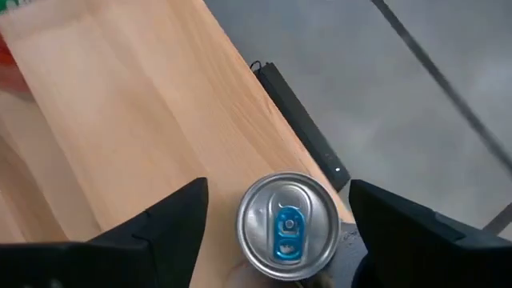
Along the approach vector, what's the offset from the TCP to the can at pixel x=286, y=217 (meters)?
0.007 meters

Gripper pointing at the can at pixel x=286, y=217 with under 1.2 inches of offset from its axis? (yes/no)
yes

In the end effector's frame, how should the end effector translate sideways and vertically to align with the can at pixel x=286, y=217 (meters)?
0.002 meters right, then 0.020 meters down

